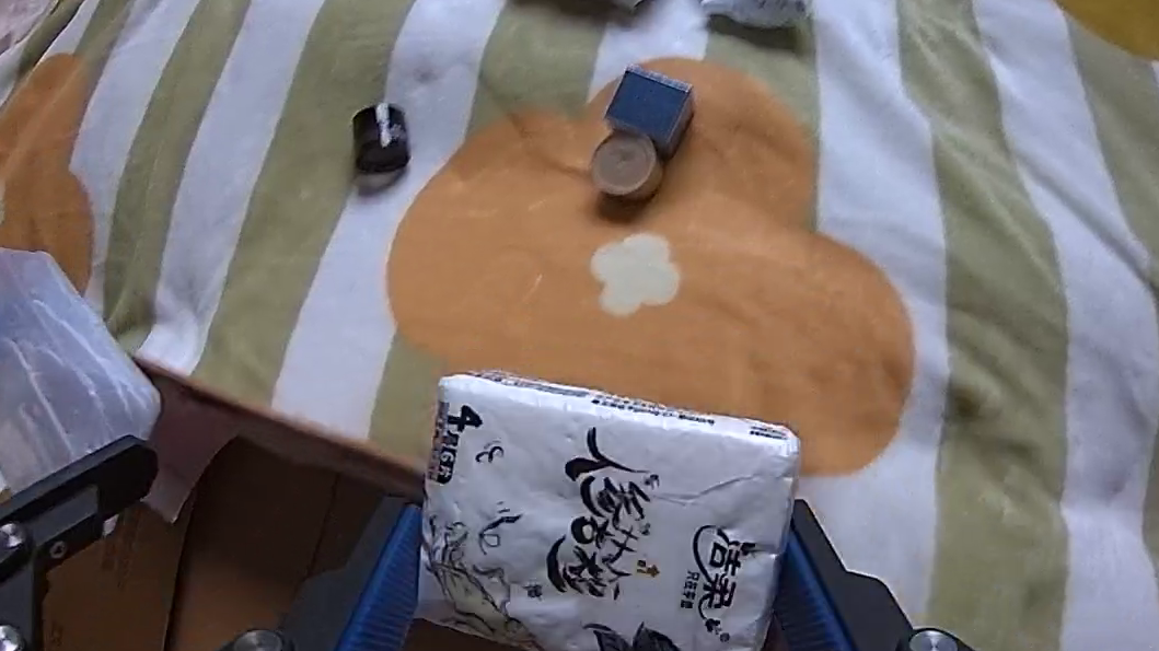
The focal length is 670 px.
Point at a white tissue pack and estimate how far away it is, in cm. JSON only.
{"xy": [591, 527], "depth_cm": 10.6}
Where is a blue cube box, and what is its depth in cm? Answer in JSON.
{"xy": [652, 103], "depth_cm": 33.6}
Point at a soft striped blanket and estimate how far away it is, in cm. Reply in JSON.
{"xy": [1084, 266], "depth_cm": 28.9}
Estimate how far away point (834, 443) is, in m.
0.287
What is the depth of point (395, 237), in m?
0.373
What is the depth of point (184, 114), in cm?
40.4
